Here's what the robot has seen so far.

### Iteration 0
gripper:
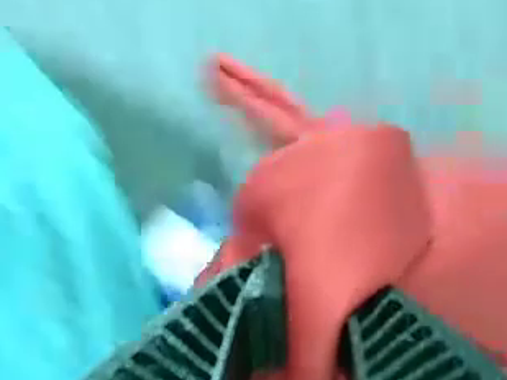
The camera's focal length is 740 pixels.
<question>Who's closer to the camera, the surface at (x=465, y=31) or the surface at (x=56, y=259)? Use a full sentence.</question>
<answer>Between the surface at (x=465, y=31) and the surface at (x=56, y=259), the lens is nearest to the surface at (x=56, y=259).</answer>
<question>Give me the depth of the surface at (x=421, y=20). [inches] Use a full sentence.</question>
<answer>The camera is separated from the surface at (x=421, y=20) by 12.7 in.</answer>
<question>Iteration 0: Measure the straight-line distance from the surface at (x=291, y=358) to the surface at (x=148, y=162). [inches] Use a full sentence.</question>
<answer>The segment joining the surface at (x=291, y=358) and the surface at (x=148, y=162) has a length of 7.1 in.</answer>

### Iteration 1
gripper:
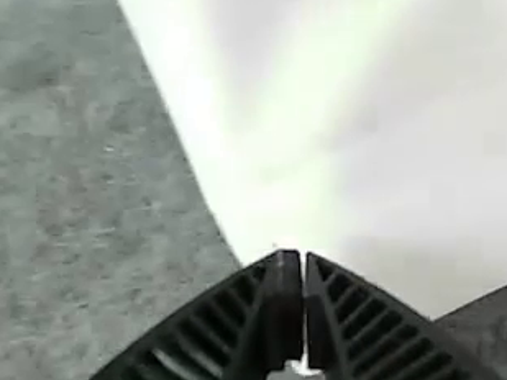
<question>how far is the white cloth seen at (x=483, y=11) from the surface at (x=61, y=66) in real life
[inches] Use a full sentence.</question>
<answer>From the surface at (x=61, y=66) to the white cloth seen at (x=483, y=11) it is 3.8 in.</answer>
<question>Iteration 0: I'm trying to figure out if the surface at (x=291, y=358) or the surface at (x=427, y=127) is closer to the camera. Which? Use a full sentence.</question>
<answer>Measured from the camera, the closer of the surface at (x=291, y=358) and the surface at (x=427, y=127) is the surface at (x=291, y=358).</answer>
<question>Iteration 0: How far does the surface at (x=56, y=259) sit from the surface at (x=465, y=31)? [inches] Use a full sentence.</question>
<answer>The straight-line distance between the surface at (x=465, y=31) and the surface at (x=56, y=259) is 7.7 in.</answer>
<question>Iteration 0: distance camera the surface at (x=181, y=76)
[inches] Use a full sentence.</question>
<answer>The surface at (x=181, y=76) appears at a camera distance of 11.9 in.</answer>
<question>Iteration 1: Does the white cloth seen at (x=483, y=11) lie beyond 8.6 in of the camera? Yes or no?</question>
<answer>no</answer>
